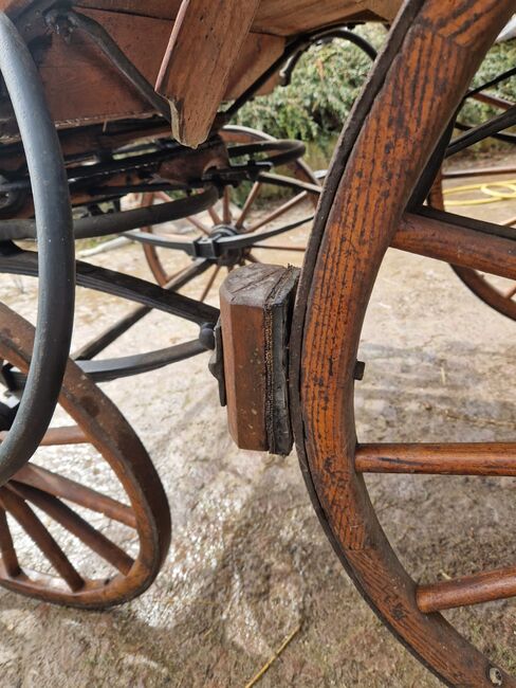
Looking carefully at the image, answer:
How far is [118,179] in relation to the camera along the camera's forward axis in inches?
43.2

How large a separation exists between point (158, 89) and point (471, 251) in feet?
0.93

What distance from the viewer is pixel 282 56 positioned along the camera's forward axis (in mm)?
994

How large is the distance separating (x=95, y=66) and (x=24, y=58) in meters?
0.22

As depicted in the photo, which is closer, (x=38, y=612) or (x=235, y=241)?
(x=38, y=612)

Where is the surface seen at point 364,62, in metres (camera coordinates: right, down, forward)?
(0.80, -2.10, 3.70)

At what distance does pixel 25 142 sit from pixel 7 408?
1.45 feet

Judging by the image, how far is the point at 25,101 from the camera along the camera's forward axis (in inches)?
17.3

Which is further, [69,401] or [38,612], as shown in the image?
[38,612]

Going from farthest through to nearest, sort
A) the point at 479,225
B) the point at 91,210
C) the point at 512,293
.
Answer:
the point at 512,293 > the point at 91,210 > the point at 479,225

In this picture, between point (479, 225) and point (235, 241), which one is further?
point (235, 241)

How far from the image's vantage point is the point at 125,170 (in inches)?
41.7

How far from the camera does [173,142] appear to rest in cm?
125

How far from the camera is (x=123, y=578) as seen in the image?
32.8 inches

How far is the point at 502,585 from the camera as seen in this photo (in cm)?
51

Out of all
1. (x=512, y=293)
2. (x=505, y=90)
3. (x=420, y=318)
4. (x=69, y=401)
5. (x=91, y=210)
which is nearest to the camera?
(x=69, y=401)

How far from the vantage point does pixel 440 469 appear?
1.52 feet

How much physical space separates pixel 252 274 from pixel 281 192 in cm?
363

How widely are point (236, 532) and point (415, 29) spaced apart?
3.18 feet

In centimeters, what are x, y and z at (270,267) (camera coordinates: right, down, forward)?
(1, -8, 52)

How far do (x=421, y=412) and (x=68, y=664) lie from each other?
0.97 meters

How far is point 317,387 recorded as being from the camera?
1.44 ft

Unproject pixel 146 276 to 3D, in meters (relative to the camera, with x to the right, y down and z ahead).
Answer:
(-0.62, -0.38, 2.76)
